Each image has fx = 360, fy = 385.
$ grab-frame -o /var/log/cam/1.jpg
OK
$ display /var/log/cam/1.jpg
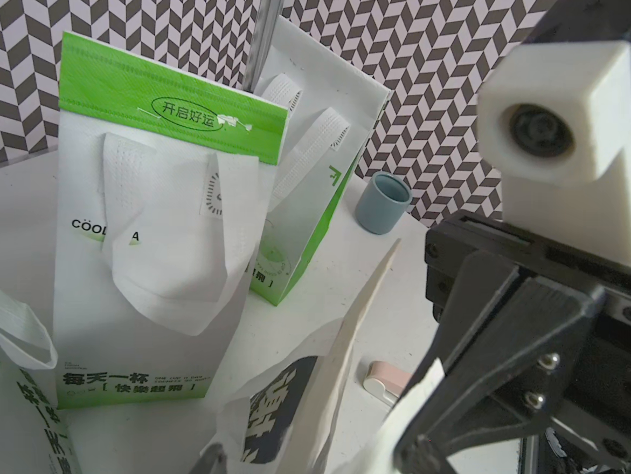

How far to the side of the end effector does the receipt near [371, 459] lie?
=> Right by 2.0 centimeters.
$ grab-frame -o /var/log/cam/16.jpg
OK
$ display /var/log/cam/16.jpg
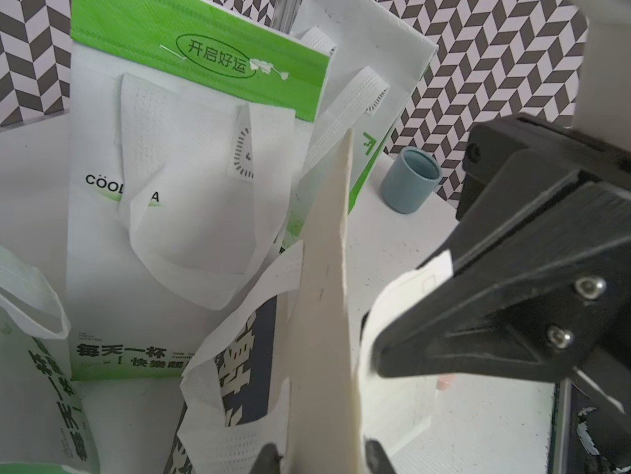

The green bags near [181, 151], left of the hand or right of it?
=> Left.
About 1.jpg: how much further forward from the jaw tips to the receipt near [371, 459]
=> ~1.1 centimeters.
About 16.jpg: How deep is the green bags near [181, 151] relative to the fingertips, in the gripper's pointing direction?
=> ~11.9 centimeters.
